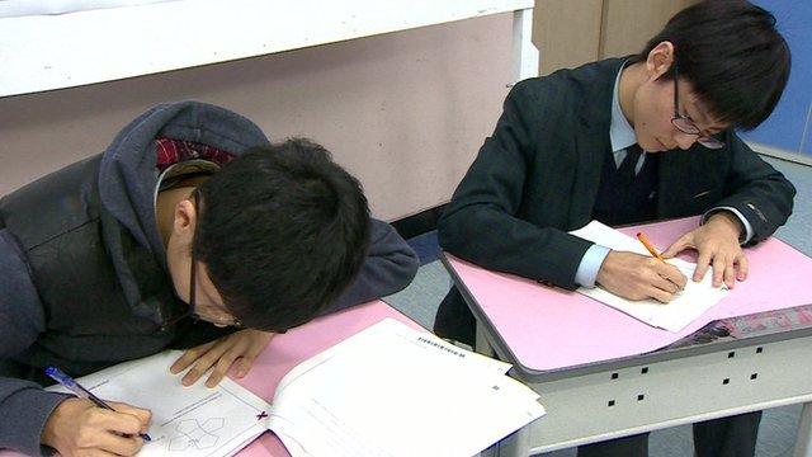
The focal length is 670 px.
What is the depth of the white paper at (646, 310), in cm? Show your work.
Edge pixels: (570, 232), (724, 297)
Real size: about 27.7 cm
Size in pixels = sqrt((724 - 570)^2 + (297 - 232)^2) = 167 px
Distance from the camera = focal length * real size / size in pixels = 670 * 27.7 / 167 = 111.1 cm
